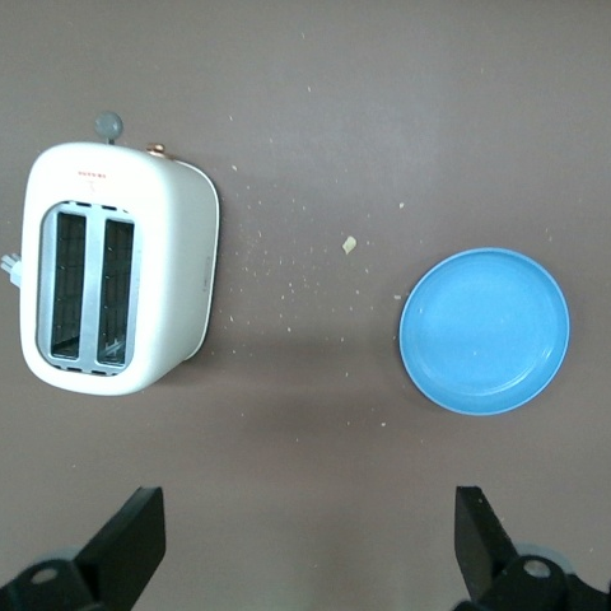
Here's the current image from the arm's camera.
**Compute the distance along the gripper's forward axis from the finger tips to the glossy toaster @ x=117, y=283.**
Roughly 30.2 centimeters.

**alignment move for the glossy toaster @ x=117, y=283?**
Left 20.1 centimeters and up 6.2 centimeters.

